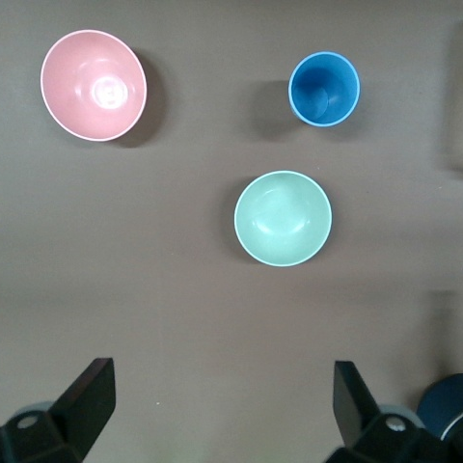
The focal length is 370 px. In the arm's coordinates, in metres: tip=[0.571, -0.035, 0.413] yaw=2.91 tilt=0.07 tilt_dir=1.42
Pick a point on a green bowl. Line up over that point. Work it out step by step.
Green bowl: pixel (283, 211)
Spot straight below the gripper: (240, 225)
Error right in the picture ≈ 0.064 m
Error up in the picture ≈ 0.015 m
Picture right, in the arm's axes = (cos(yaw), sin(yaw)) = (cos(2.91), sin(2.91)) = (-0.973, 0.230)
Picture up, in the arm's axes = (-sin(yaw), cos(yaw)) = (-0.230, -0.973)
Move = error right × picture right + error up × picture up = 0.064 × (-0.973, 0.230) + 0.015 × (-0.230, -0.973) = (-0.066, 0.000) m
Target = tip + move = (0.571, -0.035) + (-0.066, 0.000) = (0.505, -0.035) m
Length of the move = √((-0.066)² + 0.000²) = 0.066 m
Already lined up (within 0.02 m)? 0.066 ≥ 0.02, so no
